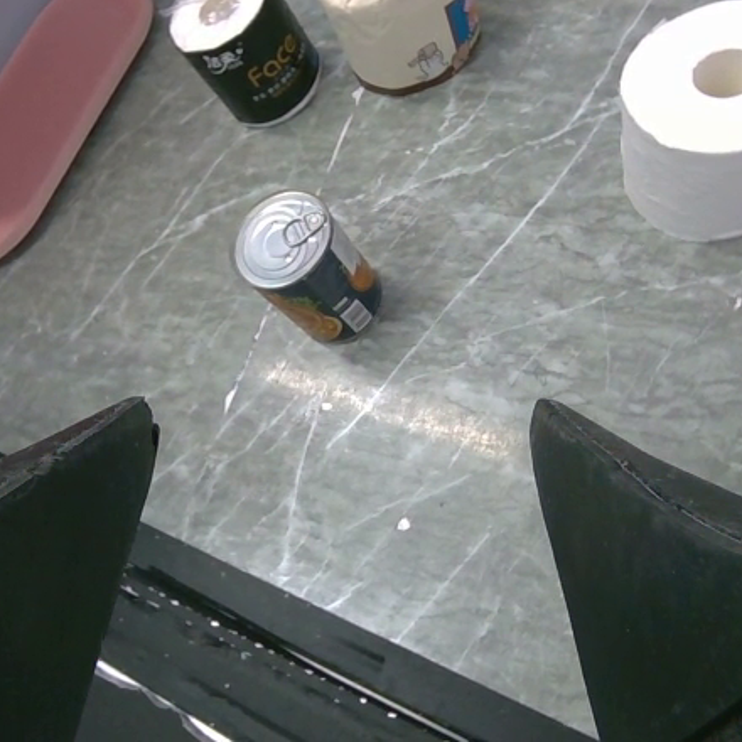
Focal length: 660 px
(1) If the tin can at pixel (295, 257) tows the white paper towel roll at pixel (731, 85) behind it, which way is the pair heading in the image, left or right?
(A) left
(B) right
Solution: A
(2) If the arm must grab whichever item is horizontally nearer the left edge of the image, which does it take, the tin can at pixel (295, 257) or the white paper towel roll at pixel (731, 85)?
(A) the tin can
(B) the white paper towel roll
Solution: A
